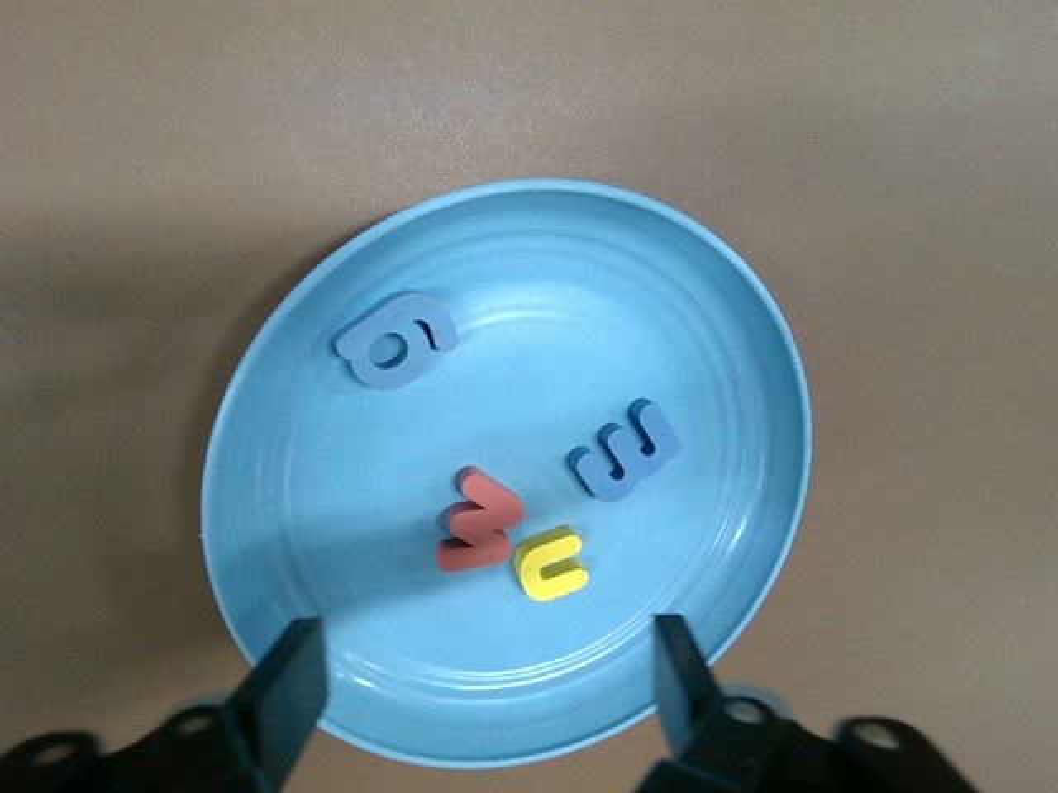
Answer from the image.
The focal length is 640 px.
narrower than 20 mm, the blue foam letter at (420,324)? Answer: No.
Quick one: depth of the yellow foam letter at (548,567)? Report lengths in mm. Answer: Somewhere near 230 mm.
